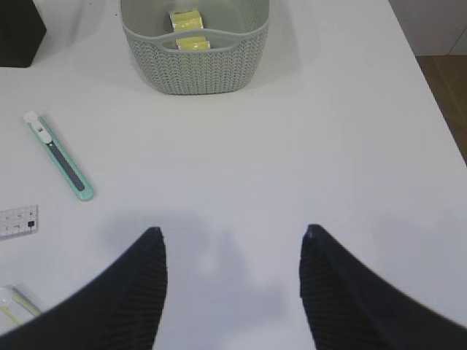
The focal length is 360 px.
forward distance from the fingertips along the tool axis to the basket near (x=197, y=55) (cm) ... 26.4
distance, fingertips to the waste paper near (x=187, y=21) (cm) ... 40.4
EE-frame vertical error the basket near (x=197, y=55) (cm) ... 2.2 up
fingertip distance (the green knife near (x=59, y=154)) (cm) ... 29.9
